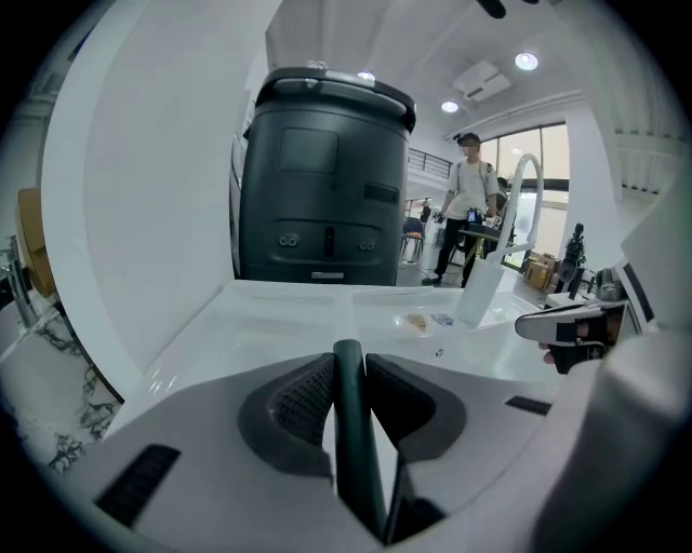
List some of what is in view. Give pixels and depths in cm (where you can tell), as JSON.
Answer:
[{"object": "person", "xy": [466, 204]}, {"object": "large black bin", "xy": [324, 179], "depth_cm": 39.4}, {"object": "dark green handle", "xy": [348, 432]}]

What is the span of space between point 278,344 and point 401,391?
0.159m

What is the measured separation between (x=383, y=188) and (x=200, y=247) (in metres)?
0.462

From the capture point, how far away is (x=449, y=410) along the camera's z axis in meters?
0.041

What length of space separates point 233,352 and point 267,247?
338 millimetres

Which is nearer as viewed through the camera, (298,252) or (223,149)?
(223,149)

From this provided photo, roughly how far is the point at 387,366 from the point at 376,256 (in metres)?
0.453

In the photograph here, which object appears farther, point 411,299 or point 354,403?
point 411,299

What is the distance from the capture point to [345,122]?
348mm

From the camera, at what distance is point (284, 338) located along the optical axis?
0.614ft

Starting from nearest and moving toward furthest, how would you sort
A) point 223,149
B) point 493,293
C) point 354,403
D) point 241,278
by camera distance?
1. point 354,403
2. point 223,149
3. point 493,293
4. point 241,278

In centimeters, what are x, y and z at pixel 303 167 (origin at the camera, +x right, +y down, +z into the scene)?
(-11.6, -27.9, 37.3)

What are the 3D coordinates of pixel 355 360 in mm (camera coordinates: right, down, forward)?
(5, 56, 100)

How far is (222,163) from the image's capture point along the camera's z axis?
0.638ft

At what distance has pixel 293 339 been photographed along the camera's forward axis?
18.9 centimetres

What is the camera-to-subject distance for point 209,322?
170 millimetres

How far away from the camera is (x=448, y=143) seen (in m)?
4.421

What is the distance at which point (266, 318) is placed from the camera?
209mm
